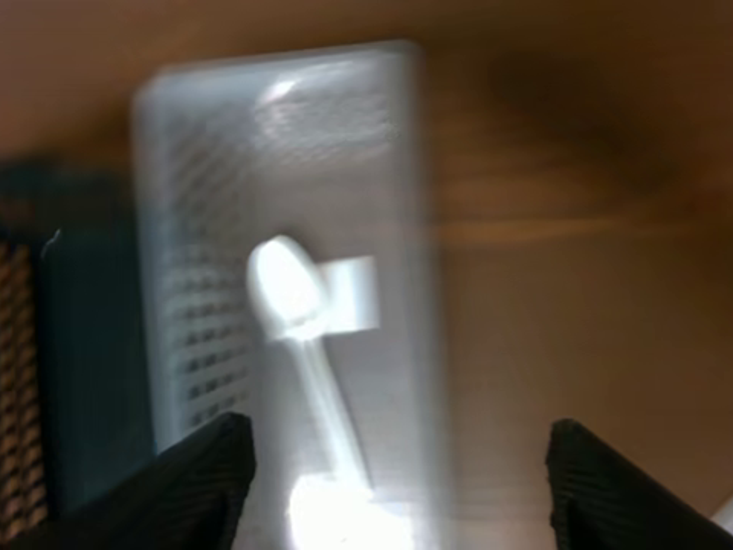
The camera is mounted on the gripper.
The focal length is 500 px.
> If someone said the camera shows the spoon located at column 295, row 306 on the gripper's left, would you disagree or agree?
agree
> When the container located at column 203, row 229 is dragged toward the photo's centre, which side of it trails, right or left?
left
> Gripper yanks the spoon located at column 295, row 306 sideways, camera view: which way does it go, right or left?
right
